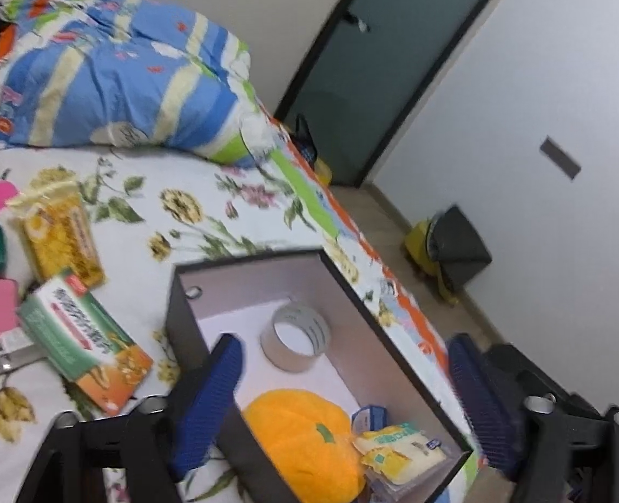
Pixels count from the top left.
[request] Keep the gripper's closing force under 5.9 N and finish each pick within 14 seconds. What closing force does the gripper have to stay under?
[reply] 5.9 N
[request] What's the length of the vector from the black box at (x=247, y=446) to the yellow snack bag at (x=60, y=238)? Answer in centimeters. Just the number.
[reply] 31.1
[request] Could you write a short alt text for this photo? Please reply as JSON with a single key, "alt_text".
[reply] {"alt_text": "A gripper reaches over an open box of assorted items on a bed with a floral sheet."}
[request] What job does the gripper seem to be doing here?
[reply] Packing or unpacking items in a box
[request] If I drew a straight line from the blue striped quilt at (x=96, y=74) to the orange pumpkin plush at (x=304, y=446), how long would it be? Answer in centimeters. Just the number.
[reply] 64.6
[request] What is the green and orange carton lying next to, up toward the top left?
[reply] It is lying next to a yellow snack packet on the floral sheet.
